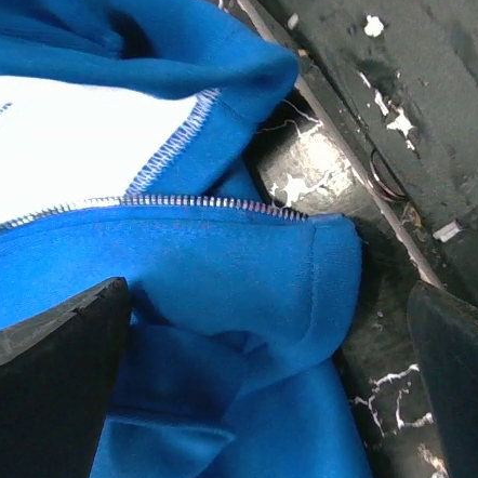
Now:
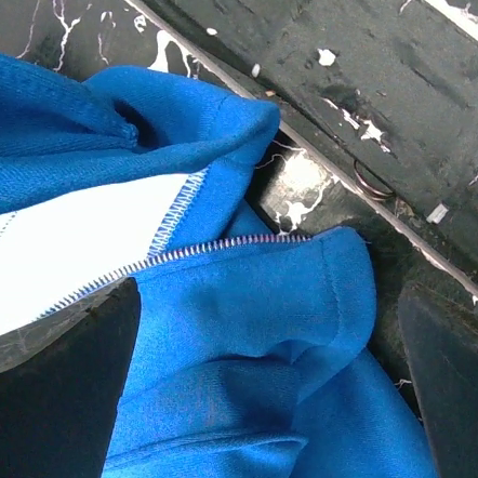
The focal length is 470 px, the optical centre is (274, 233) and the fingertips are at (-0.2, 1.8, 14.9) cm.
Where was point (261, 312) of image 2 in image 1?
[227, 292]
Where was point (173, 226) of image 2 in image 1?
[159, 168]
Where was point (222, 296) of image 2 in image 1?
[190, 261]
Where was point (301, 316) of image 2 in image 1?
[269, 308]
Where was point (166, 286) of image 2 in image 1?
[135, 231]
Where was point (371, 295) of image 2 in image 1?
[351, 304]
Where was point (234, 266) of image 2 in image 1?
[213, 229]
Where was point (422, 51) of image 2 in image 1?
out of view
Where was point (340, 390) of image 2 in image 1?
[287, 395]
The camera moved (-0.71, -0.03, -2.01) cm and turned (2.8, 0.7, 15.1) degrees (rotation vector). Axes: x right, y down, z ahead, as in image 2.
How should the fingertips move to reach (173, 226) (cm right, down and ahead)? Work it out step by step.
Same point in image 1: (159, 168)
Lens distortion: small
Without the rotation = (159, 168) rotated by (-2.8, -0.7, -15.1) degrees = (143, 224)
Disparity in x = 143 − 173 = -30 px
Pixels from centre = 143 − 274 = -131 px
Depth = (focal length × move right − pixels from centre × move ahead) ÷ disparity = (470 × (-0.71) − (-131) × (-2.01)) ÷ (-30) = (-333.7 − 263.31) ÷ (-30) = -597.01 ÷ (-30) = 19.9 cm
Right of the camera = (x − centre x) × depth ÷ focal length = (173 − 274) × 19.9 ÷ 470 = -4.3 cm
Down from the camera = (y − centre y) × depth ÷ focal length = (226 − 233) × 19.9 ÷ 470 = -0.3 cm
Offset = (right, down, depth) − fingertips = (-4.3, -0.3, 19.9) − (-0.2, 1.8, 14.9) = (-4.1, -2.1, 5.0) cm
Between the fingers? no
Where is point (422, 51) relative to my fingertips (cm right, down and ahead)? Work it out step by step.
Same point in image 1: out of view, so can't triangulate
Depth ≈ 17.6 cm
Right of the camera = (x − centre x) × depth ÷ focal length = (422 − 274) × 17.6 ÷ 470 = 5.5 cm
Down from the camera = (y − centre y) × depth ÷ focal length = (51 − 233) × 17.6 ÷ 470 = -6.8 cm
Offset = (right, down, depth) − fingertips = (5.5, -6.8, 17.6) − (-0.2, 1.8, 14.9) = (5.7, -8.6, 2.7) cm
Between the fingers? no
